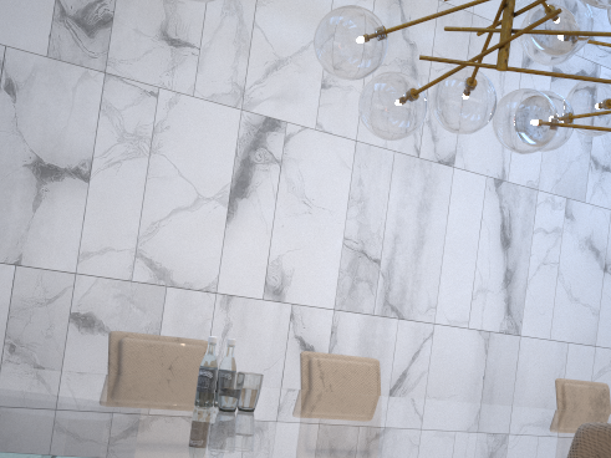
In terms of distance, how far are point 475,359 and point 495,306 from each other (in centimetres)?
47

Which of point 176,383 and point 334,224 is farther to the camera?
point 334,224

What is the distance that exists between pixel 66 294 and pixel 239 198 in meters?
1.37

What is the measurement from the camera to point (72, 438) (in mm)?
2254

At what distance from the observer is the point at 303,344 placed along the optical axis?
786 centimetres

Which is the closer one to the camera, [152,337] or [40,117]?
[152,337]

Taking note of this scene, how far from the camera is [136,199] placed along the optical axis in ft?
23.3

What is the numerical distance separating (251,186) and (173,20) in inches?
47.5

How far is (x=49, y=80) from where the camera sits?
6.76 metres

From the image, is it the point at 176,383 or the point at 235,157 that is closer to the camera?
the point at 176,383

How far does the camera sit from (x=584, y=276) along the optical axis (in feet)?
31.6

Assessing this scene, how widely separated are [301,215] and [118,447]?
5678 millimetres

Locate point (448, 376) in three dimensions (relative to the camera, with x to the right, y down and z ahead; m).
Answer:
(1.14, 1.17, 8.69)

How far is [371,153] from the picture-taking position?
8.21m

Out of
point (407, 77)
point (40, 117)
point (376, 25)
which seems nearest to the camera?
point (376, 25)

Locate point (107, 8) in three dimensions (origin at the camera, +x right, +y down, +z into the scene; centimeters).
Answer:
(-121, -136, 698)

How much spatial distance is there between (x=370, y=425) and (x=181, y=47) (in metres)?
4.36

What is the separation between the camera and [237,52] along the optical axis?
7523 millimetres

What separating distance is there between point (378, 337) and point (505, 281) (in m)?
1.42

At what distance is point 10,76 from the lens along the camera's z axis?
6.63m

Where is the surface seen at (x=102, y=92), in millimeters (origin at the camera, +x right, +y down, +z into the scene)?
(-1241, -837, 6962)

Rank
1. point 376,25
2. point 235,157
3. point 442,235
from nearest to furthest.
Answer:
point 376,25
point 235,157
point 442,235

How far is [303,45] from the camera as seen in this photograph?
7.84 meters
